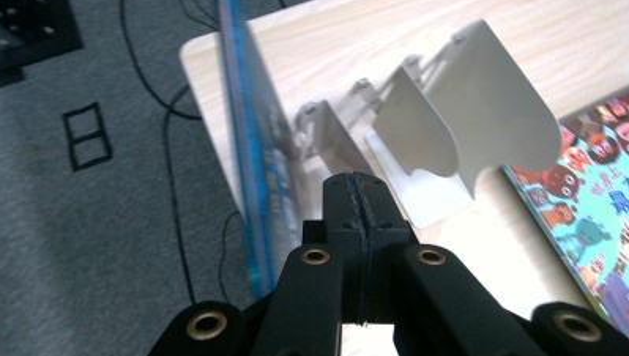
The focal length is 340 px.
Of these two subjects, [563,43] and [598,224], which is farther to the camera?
[563,43]

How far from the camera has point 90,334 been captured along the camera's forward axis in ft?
3.143

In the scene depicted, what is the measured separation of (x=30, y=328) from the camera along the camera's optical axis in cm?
95.8

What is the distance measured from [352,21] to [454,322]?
1.613ft

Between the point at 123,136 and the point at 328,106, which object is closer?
the point at 328,106

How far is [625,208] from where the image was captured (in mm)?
388

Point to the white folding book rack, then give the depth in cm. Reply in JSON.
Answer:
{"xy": [461, 123], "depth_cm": 37.2}

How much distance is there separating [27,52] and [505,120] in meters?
1.476

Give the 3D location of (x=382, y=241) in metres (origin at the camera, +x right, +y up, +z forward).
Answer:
(0.017, -0.016, 0.084)

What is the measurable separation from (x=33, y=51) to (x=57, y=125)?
0.957 feet

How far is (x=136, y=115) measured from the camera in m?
1.128

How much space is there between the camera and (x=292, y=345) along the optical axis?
0.051 meters

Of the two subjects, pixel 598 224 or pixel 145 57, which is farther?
pixel 145 57

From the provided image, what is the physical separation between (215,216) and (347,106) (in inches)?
32.37

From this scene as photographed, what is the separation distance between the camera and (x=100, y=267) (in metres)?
1.004

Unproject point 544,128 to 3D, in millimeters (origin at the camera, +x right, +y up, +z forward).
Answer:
(187, 40, 272)

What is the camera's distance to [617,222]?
0.382 m

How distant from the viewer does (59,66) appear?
1165 mm
